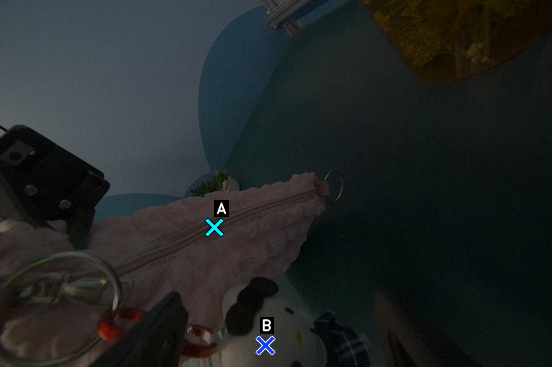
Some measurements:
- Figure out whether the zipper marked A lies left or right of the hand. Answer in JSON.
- {"result": "left"}
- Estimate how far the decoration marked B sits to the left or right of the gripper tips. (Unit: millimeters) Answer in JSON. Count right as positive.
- {"right_mm": -10}
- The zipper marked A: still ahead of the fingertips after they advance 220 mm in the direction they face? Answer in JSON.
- {"result": false}
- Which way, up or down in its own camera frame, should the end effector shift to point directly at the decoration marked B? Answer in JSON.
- {"result": "down"}
